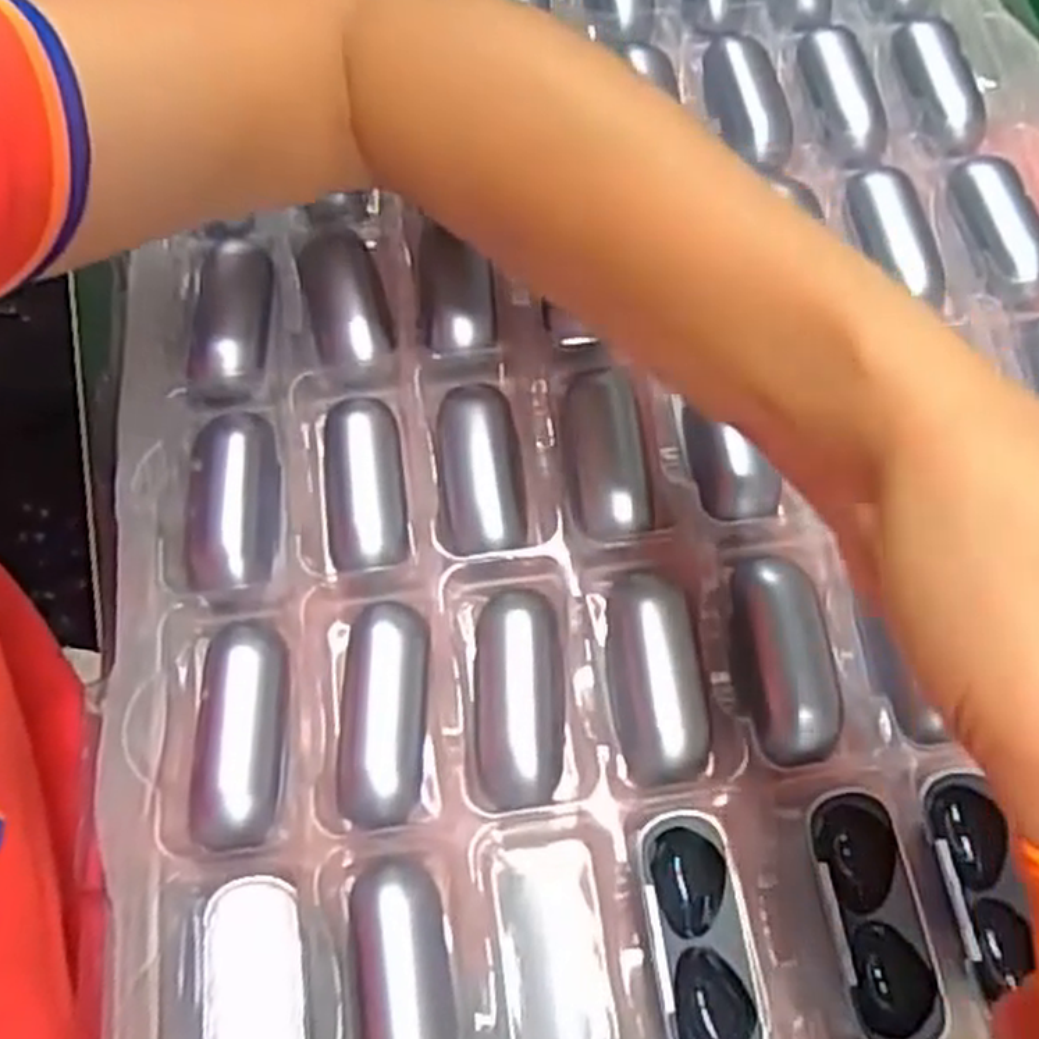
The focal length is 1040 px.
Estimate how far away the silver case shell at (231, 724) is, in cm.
28.2
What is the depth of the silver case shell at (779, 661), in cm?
29.4
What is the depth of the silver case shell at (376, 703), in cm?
28.5
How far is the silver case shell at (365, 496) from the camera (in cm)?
31.4
